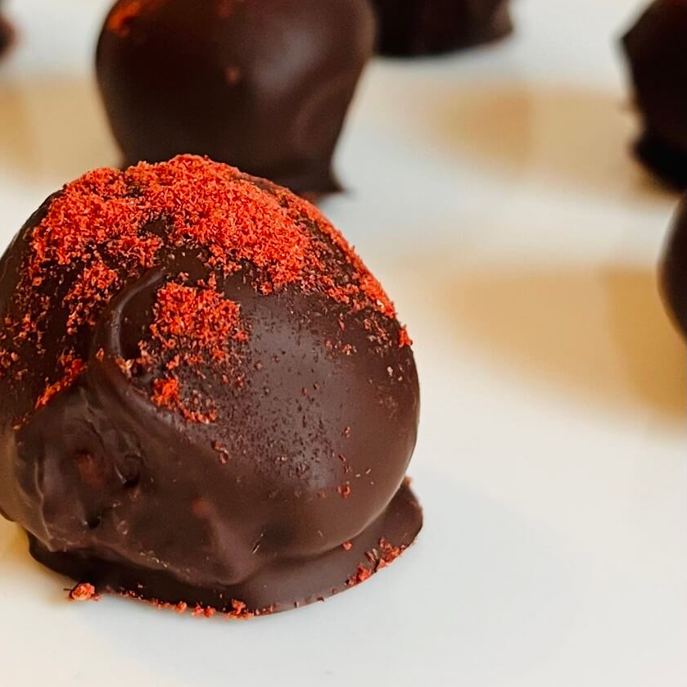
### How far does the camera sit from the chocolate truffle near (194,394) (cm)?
~18 centimetres

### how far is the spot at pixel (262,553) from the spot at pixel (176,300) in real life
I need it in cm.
~2 centimetres

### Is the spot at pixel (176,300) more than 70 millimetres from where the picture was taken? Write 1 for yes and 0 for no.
1

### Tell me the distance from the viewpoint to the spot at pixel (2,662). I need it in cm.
~18 centimetres

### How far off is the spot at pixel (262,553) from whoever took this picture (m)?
~0.18 metres

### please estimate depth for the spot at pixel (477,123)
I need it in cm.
~26 centimetres

